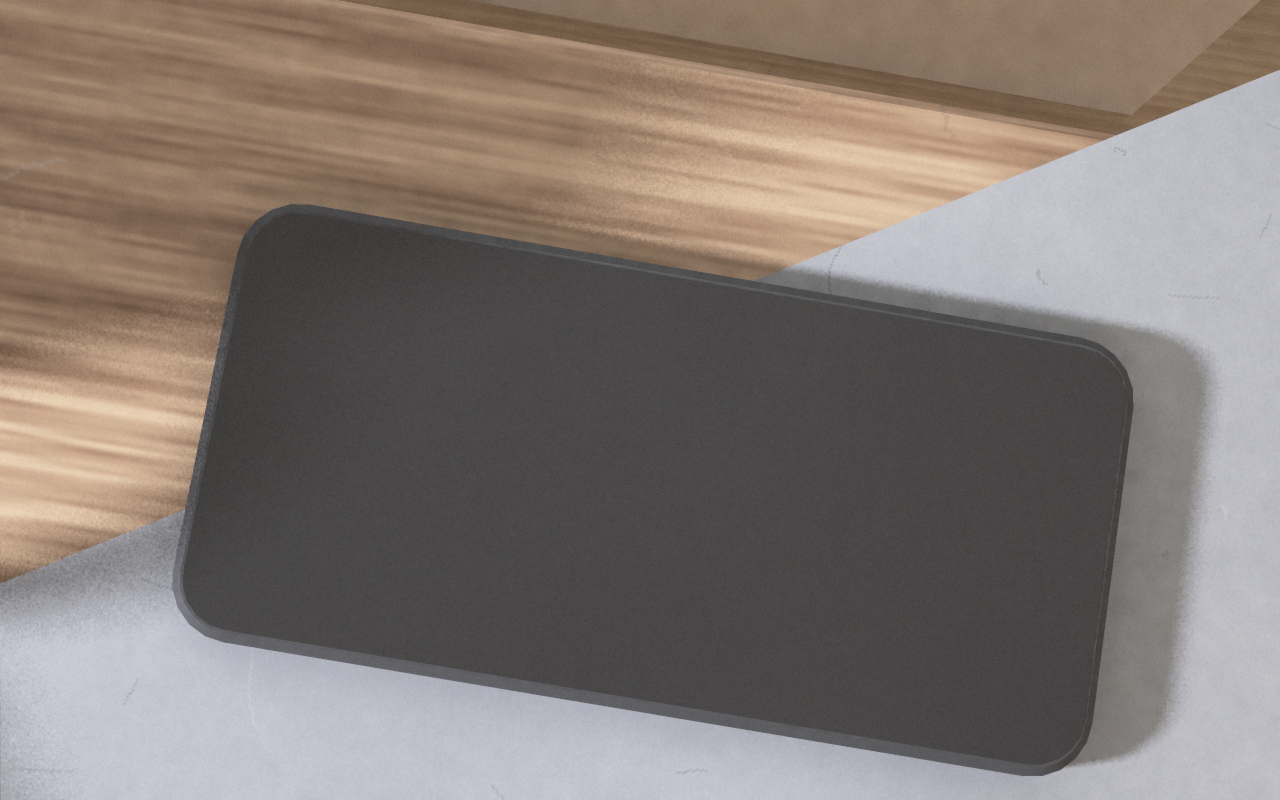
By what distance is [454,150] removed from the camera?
286 mm

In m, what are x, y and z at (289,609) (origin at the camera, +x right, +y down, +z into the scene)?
(-0.055, 0.033, 0.267)

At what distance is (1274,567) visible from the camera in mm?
282

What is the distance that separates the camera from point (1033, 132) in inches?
11.45

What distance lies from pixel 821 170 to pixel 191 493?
11.7 cm

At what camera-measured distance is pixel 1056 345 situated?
27.7cm

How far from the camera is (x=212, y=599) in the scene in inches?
10.49

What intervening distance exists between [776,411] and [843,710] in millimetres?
49

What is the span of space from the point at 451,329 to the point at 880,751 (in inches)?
3.78

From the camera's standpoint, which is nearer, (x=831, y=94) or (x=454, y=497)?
(x=454, y=497)

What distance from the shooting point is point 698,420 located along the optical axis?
0.896 ft

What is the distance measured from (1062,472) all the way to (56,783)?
0.17m

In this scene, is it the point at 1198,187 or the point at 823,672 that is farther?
the point at 1198,187

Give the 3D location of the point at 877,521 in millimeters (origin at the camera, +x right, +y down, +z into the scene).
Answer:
(38, 20, 272)

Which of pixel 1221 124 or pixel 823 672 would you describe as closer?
pixel 823 672

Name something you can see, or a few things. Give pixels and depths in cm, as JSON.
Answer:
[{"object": "phone", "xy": [657, 491], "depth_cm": 27.1}]

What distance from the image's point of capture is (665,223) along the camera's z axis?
286 mm

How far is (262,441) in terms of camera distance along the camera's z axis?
0.27 m
